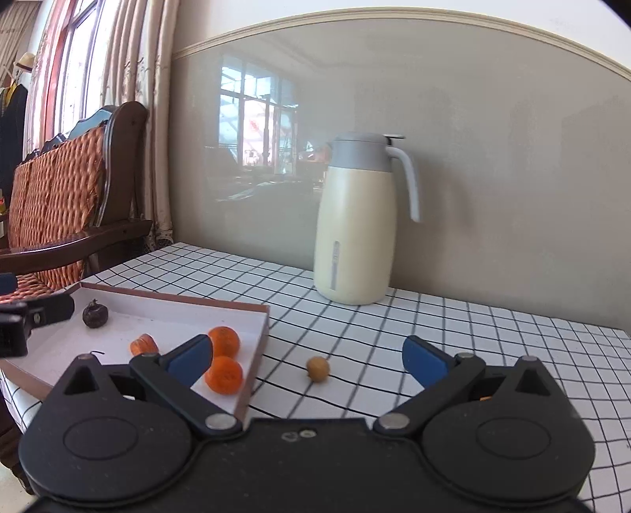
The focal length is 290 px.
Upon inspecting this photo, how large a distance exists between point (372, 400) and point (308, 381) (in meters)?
0.074

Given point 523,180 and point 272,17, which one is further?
point 272,17

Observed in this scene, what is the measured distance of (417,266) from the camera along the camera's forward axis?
55.4 centimetres

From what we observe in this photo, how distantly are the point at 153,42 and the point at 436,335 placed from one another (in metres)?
1.011

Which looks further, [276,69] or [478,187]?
[276,69]

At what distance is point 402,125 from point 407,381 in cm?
44.2

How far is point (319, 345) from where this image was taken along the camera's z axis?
377mm

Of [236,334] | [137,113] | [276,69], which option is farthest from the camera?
[137,113]

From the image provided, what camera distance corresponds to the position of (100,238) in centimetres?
57.5

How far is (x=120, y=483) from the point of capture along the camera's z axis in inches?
1.28

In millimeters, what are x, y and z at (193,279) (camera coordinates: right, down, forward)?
(-223, 22, 545)

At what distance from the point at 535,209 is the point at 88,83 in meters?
1.949

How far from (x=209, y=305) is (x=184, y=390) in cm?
32.9

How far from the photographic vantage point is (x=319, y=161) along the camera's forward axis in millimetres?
579

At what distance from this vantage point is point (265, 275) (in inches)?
23.03

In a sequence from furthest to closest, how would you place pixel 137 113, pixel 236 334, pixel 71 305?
pixel 137 113, pixel 236 334, pixel 71 305

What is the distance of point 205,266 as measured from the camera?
24.06 inches

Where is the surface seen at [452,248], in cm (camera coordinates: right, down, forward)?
(27.8, -3.8, 51.4)

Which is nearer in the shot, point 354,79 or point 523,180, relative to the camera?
point 523,180

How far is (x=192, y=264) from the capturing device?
61.9cm

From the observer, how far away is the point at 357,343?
38.5 centimetres

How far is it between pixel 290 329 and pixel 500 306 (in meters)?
0.422

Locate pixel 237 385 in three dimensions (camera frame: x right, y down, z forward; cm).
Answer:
(-7.2, 12.0, 27.8)
